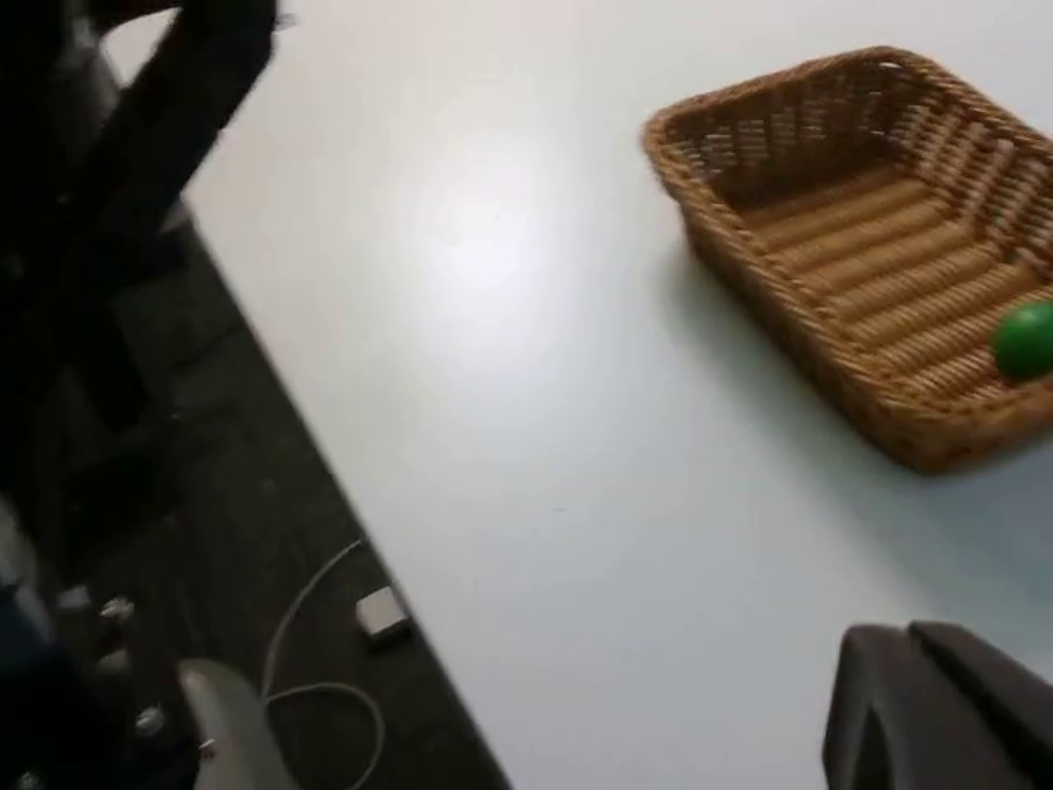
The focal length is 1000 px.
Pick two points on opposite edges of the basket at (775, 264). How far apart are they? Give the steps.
Physical size ≈ 18.5 cm
Opposite edges: (777, 340), (1020, 120)
Apparent size = √((1020 − 777)² + (340 − 120)²) = 328 px
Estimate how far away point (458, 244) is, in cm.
62.2
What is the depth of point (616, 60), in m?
0.763
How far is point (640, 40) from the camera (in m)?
0.781
